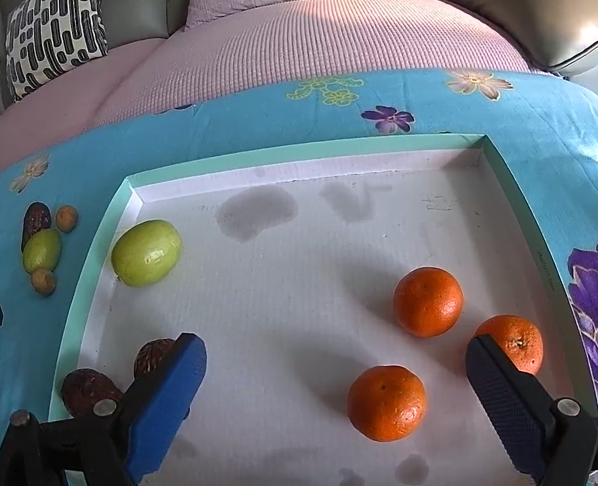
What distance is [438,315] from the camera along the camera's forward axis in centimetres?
14.7

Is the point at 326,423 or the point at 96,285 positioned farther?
the point at 96,285

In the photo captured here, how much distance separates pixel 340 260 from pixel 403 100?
19.5 cm

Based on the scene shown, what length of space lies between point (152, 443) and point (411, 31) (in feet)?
1.760

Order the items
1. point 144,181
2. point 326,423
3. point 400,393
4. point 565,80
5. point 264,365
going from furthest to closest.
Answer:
point 565,80, point 144,181, point 264,365, point 326,423, point 400,393

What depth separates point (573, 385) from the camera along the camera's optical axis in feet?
0.390

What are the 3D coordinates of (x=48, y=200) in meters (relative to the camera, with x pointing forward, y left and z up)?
(0.324, 0.307, 0.051)

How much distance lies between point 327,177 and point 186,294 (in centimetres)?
13.3

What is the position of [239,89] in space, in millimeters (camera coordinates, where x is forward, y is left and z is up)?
(409, 83, 202)

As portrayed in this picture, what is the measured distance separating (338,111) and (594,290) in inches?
10.56

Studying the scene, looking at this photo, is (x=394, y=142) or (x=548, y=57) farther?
(x=548, y=57)

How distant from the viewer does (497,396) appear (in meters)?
0.076

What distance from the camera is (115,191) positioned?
30.2 centimetres

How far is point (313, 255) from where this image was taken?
0.697 feet

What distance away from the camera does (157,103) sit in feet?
1.416

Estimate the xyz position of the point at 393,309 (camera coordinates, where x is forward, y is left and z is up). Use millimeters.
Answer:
(182, -52, -38)

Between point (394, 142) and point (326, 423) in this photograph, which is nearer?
point (326, 423)

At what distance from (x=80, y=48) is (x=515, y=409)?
3.431 ft

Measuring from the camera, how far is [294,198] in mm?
245

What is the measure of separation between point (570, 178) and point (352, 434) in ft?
0.843

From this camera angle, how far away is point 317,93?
33.4 centimetres

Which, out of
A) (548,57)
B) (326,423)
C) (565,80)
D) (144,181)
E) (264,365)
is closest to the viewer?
(326,423)

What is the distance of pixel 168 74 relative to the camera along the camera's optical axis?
45.4cm
